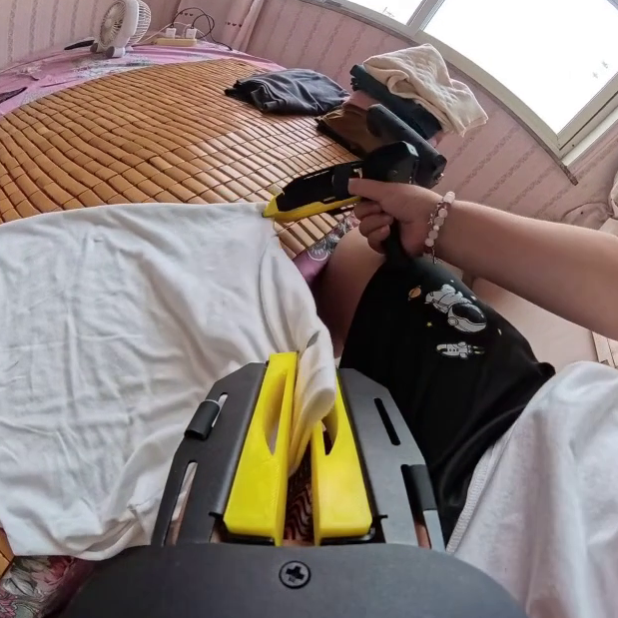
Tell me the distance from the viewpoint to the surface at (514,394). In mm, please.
175mm

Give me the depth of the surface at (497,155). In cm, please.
108.6cm

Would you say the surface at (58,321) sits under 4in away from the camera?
no

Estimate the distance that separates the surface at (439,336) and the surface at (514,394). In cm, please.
7.9cm

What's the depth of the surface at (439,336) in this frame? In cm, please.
22.4cm

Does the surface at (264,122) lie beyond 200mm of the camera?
yes

